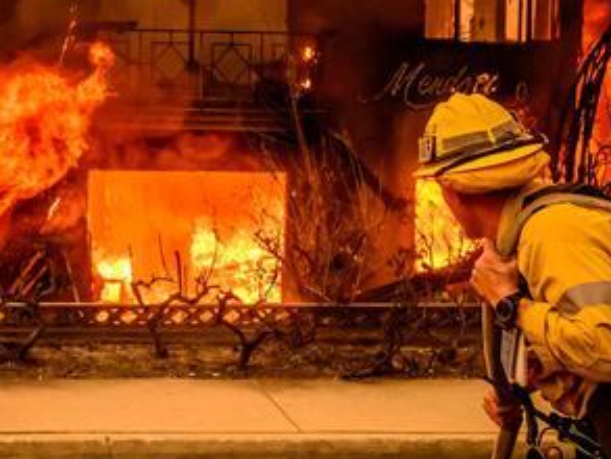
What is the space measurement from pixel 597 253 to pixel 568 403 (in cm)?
35

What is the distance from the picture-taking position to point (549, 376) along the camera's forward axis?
3804 mm

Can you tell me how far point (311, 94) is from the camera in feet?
69.0

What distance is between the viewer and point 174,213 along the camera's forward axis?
2185cm

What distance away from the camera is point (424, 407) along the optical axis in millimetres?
10454

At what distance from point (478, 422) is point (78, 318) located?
3548 mm

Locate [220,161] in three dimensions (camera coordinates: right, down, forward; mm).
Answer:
(-1014, -804, 21091)

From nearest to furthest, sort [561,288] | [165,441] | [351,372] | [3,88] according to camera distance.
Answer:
1. [561,288]
2. [165,441]
3. [351,372]
4. [3,88]

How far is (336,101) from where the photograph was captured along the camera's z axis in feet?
70.3

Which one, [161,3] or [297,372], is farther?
[161,3]

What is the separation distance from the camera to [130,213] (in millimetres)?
21517

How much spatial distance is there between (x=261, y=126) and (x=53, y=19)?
2.68 m

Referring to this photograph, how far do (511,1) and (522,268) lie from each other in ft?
62.5

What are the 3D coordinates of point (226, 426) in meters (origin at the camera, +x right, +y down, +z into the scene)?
(-0.43, 1.08, 9.69)

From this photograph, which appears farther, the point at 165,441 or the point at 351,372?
the point at 351,372

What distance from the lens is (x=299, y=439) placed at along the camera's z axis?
30.7 ft

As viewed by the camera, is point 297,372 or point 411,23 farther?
point 411,23

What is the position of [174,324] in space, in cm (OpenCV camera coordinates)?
(-92, 67, 1249)

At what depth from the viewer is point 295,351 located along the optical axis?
12255 mm

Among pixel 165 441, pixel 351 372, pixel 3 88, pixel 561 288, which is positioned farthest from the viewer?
pixel 3 88

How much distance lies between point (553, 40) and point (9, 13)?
667 centimetres

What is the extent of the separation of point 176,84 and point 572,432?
17.3 m

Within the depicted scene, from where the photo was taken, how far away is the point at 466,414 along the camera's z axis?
10.3 m
